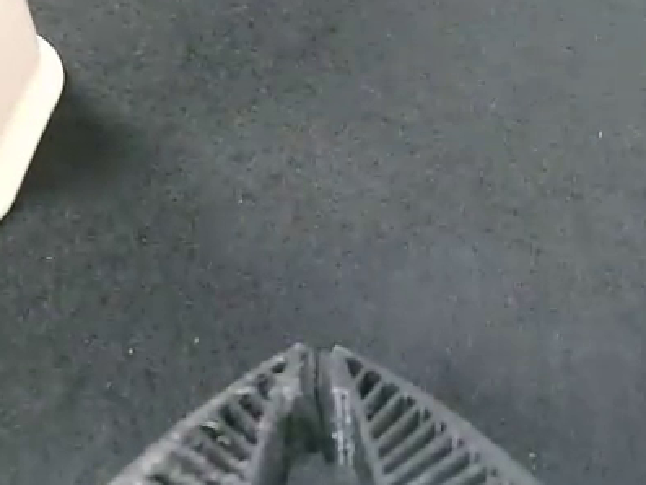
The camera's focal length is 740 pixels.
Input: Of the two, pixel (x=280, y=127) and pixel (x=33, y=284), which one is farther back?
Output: Pixel (x=280, y=127)
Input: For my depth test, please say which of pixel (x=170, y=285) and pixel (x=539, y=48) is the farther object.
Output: Pixel (x=539, y=48)
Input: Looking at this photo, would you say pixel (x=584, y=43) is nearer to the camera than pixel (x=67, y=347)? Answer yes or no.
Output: No
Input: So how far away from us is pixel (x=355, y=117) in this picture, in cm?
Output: Roughly 22.5 centimetres
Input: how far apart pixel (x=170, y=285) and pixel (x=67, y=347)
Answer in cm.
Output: Roughly 2.8 centimetres
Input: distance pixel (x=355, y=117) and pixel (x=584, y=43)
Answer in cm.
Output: Roughly 8.8 centimetres
